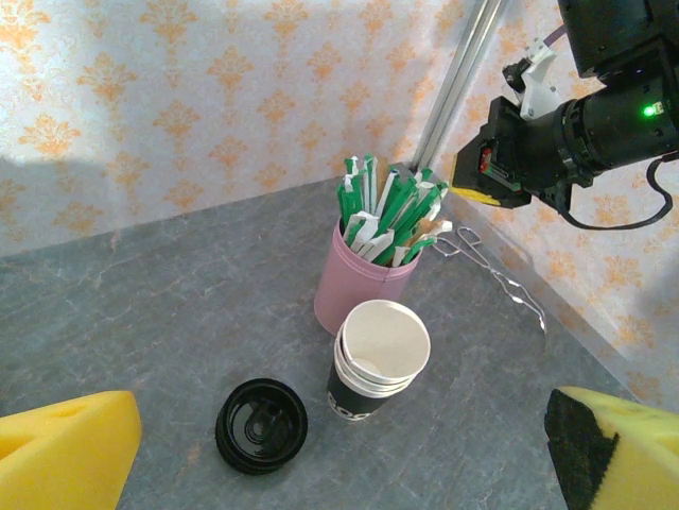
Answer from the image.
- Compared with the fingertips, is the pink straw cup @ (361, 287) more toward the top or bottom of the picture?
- top
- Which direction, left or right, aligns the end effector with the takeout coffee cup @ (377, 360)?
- right
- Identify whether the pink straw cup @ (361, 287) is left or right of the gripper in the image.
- right
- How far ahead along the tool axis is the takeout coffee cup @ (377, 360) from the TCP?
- 24.7 cm
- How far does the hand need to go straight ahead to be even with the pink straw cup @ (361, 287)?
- 34.2 cm
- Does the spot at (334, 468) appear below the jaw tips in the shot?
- yes
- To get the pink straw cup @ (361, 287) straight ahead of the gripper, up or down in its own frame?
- down
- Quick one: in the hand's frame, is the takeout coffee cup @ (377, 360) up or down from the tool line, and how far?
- down 19.2 cm
